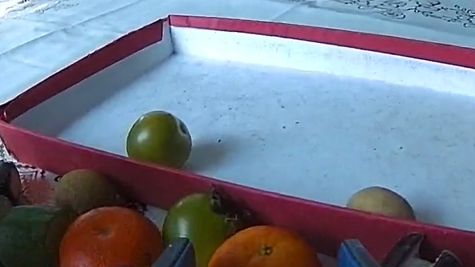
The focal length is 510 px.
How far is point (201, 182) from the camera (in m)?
0.219
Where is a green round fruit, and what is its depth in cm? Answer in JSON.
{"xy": [159, 139], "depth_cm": 25.8}
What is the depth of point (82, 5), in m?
0.613
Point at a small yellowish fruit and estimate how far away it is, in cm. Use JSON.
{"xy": [380, 202], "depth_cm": 20.5}
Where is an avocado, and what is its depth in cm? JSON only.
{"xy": [29, 238], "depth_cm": 19.6}
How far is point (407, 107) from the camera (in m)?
0.326
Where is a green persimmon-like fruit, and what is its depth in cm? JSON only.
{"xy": [203, 223], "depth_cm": 19.8}
